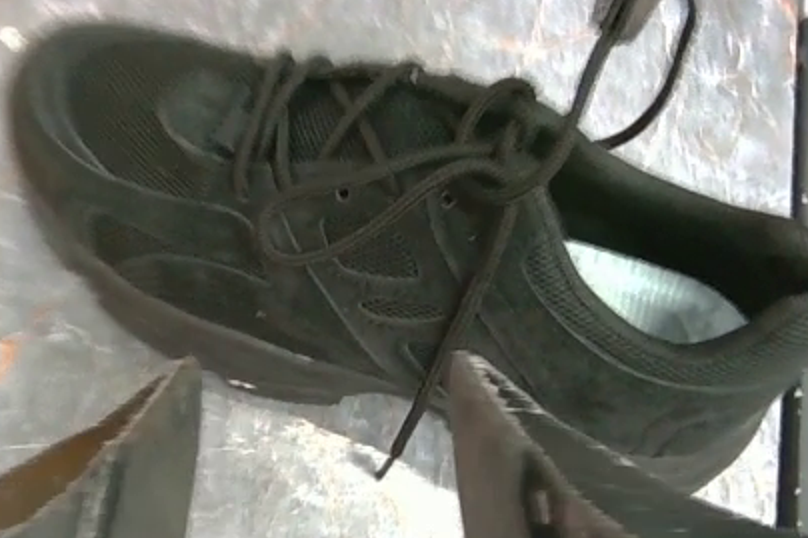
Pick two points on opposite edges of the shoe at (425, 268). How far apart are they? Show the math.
Physical span: about 11.7 cm
Endpoints: (410, 432), (444, 74)
Span in the image = sqrt((444 - 410)^2 + (432 - 74)^2) = 360 px
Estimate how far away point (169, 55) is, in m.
0.25
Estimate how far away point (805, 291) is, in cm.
21.4
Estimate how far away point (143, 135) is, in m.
0.24
